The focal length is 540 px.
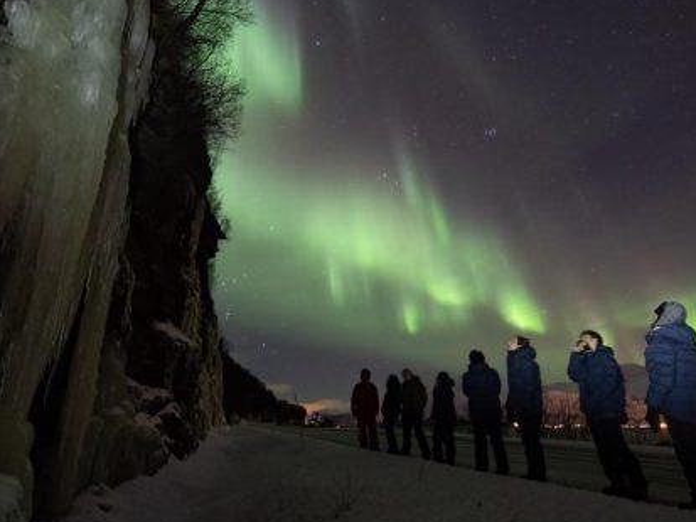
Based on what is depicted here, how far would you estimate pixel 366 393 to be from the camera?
46.5 ft

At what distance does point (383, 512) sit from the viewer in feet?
23.1

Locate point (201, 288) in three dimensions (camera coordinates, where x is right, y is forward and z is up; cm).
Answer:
(-524, 1955, -104)

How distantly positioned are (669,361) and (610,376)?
1.46 m

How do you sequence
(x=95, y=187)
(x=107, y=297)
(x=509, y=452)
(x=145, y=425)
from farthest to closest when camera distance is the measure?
(x=509, y=452)
(x=145, y=425)
(x=107, y=297)
(x=95, y=187)

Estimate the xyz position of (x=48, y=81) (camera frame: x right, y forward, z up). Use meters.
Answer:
(-3.19, 5.95, 1.90)

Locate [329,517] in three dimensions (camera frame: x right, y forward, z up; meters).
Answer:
(-0.27, 7.95, -3.87)

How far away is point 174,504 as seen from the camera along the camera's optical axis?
32.5 ft

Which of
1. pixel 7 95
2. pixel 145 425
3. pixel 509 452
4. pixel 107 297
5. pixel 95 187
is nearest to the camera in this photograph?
pixel 7 95

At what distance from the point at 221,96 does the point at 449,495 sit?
52.5 ft

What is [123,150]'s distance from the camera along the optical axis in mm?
7736

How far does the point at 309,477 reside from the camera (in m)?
10.3

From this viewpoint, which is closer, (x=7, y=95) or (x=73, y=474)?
(x=7, y=95)

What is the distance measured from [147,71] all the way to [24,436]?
5820 millimetres

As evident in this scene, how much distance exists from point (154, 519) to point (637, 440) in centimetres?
2203

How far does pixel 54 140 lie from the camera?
237 inches

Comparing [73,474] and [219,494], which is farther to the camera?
[219,494]

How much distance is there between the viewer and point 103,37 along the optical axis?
6.69 meters

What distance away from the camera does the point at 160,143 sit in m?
13.8

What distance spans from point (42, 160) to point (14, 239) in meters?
0.89

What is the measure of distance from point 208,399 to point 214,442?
2.65m

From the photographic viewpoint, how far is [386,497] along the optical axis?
751cm

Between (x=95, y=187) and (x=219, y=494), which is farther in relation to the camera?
(x=219, y=494)
